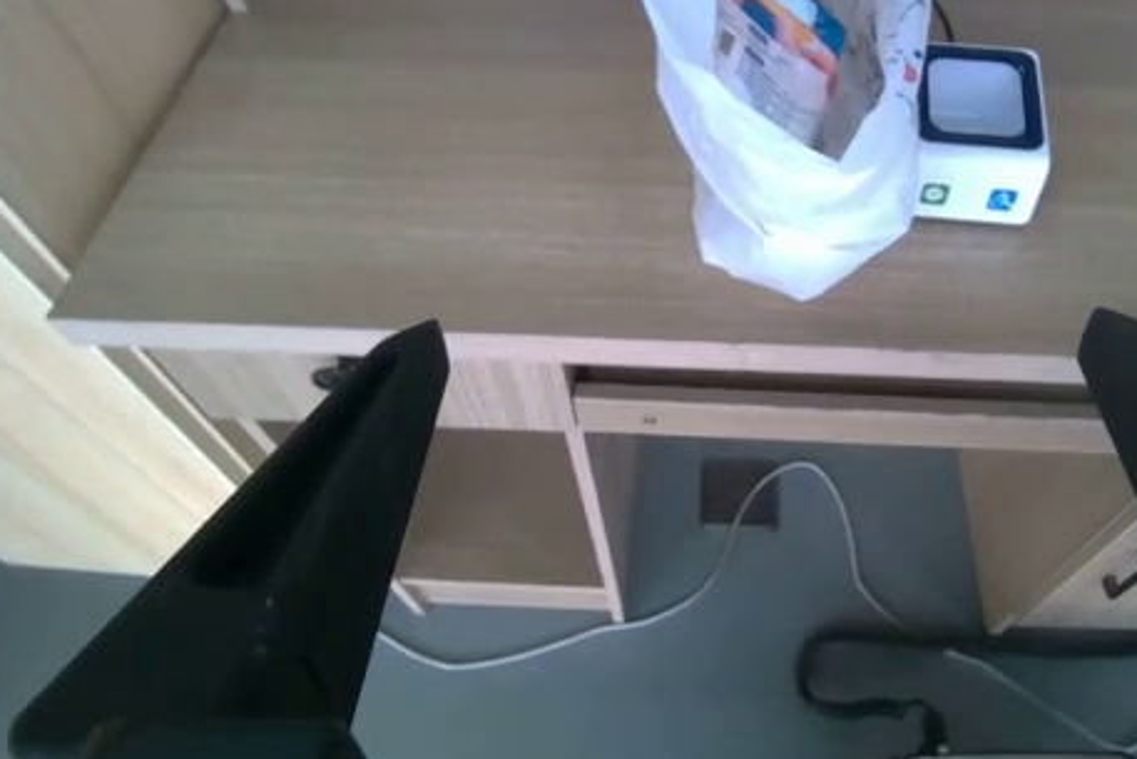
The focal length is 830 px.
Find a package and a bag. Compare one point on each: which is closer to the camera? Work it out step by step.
Package: at (779, 31), depth ≈ 48.3 cm
Bag: at (802, 212), depth ≈ 43.0 cm
Comparison: 43.0 < 48.3
Closer: bag
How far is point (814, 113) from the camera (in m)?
0.501
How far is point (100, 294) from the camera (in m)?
0.522
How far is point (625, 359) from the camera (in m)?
0.516
